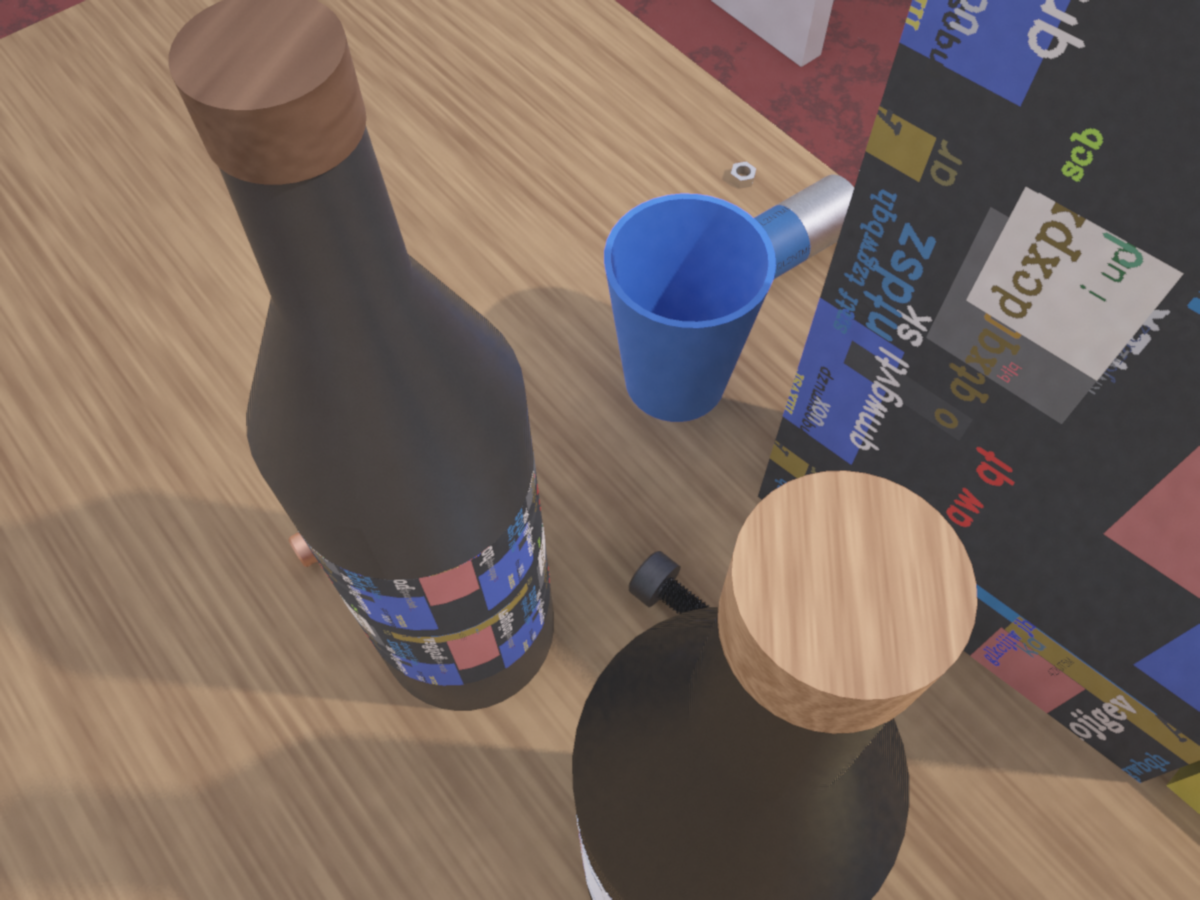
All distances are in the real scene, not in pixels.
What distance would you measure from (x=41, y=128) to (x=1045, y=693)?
2.010ft

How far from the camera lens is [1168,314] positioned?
0.240 m

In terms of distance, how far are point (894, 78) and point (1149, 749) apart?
0.280 meters

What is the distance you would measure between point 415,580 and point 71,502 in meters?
0.264

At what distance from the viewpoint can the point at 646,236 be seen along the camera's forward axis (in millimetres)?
439

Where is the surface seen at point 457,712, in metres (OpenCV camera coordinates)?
(-0.060, 0.110, 0.414)

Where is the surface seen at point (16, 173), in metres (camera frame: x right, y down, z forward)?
(-0.333, -0.158, 0.562)

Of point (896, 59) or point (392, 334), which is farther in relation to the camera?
point (896, 59)

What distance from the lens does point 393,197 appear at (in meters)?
0.553

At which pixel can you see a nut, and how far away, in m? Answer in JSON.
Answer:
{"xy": [744, 170], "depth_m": 0.558}

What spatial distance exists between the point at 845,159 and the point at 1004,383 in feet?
4.748

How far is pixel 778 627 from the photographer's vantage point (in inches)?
4.67

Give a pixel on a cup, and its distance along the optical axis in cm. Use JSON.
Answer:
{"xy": [687, 283], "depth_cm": 46.9}

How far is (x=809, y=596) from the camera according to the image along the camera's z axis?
0.121 metres

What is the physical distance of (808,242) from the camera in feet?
1.656

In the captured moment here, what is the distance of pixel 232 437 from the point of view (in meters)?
0.478

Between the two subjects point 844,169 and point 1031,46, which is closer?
point 1031,46

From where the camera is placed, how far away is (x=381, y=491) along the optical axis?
0.800 ft
